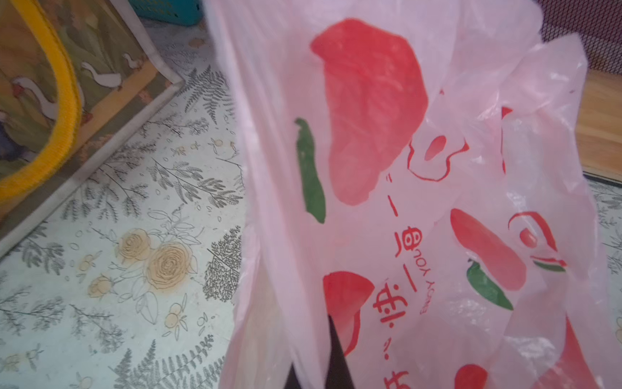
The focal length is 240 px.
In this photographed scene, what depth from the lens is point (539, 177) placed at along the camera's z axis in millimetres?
173

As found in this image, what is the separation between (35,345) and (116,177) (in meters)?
0.143

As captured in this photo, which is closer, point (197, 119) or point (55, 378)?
point (55, 378)

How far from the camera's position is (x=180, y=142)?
276 mm

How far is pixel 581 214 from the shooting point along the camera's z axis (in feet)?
0.531

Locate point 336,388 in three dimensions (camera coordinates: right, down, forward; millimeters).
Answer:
(7, 45, 61)

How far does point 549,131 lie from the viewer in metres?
0.159

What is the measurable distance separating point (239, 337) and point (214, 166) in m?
0.159

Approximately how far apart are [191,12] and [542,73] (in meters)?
0.406

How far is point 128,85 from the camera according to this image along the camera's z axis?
27.7cm

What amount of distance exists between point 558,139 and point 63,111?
1.186 feet

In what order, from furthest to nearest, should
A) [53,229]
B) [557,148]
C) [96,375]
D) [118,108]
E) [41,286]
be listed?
1. [118,108]
2. [53,229]
3. [41,286]
4. [96,375]
5. [557,148]

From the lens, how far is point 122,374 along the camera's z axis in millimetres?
191

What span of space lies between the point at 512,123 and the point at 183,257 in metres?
0.285

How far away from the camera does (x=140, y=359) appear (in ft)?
0.637

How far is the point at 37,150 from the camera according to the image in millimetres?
222

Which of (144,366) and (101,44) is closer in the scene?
(144,366)

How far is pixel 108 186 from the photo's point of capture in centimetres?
25.6

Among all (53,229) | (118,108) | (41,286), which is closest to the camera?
(41,286)

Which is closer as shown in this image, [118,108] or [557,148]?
[557,148]

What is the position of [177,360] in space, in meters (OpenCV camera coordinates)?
(-0.104, 0.121, 0.193)

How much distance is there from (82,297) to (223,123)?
0.199 metres

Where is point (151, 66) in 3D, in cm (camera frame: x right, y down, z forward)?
(-18.6, -14.0, 28.8)
